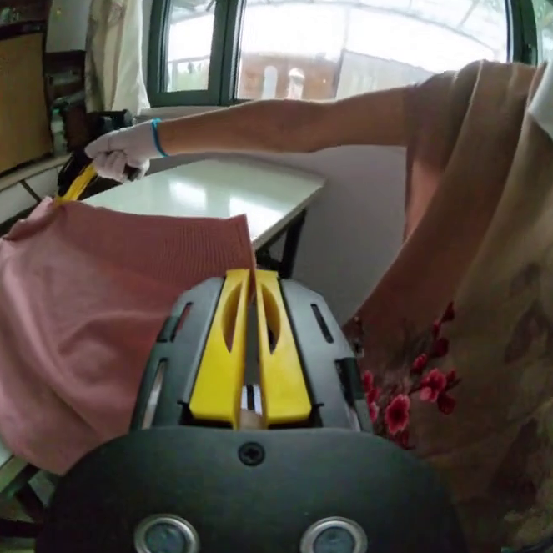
Q1. Tell me the distance from the viewpoint to the point at (309, 436).
A1. Around 50mm.

Q2. Who's closer to the camera, the point at (163, 80) or the point at (331, 345)?
A2. The point at (331, 345).

Q3. Does the point at (196, 331) or the point at (193, 189) sit farther from the camera?
A3. The point at (193, 189).

